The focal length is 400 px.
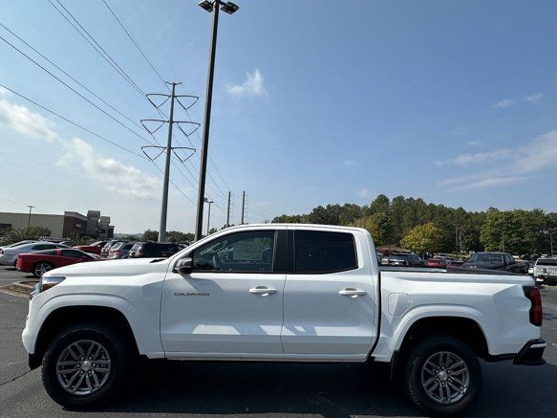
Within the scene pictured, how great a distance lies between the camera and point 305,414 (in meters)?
4.08

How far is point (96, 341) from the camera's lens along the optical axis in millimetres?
4156

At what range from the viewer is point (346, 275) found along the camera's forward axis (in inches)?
169

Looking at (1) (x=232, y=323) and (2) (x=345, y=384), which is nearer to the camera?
(1) (x=232, y=323)

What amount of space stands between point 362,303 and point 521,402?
235cm

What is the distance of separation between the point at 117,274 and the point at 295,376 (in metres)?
2.69

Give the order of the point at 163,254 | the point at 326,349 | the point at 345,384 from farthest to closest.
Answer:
1. the point at 163,254
2. the point at 345,384
3. the point at 326,349

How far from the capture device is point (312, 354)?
4155 mm

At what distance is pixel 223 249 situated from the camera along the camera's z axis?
4478 mm

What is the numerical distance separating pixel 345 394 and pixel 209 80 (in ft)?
30.8

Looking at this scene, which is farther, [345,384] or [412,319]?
[345,384]

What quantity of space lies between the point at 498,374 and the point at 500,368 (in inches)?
12.9

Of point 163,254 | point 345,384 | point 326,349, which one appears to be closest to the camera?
point 326,349

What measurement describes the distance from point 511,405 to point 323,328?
244 centimetres

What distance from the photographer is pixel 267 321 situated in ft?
13.6

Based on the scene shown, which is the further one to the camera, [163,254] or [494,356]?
[163,254]

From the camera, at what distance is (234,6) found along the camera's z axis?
1093 centimetres

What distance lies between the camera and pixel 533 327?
167 inches

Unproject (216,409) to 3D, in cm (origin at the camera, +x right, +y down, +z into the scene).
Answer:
(-65, 209, 415)

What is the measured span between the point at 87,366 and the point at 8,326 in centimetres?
508

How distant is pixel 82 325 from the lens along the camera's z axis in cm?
421

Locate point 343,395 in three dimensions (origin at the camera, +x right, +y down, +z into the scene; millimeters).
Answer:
(762, 2189, 4661)

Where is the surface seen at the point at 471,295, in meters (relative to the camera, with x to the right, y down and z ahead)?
(2.05, 0.92, 4.21)
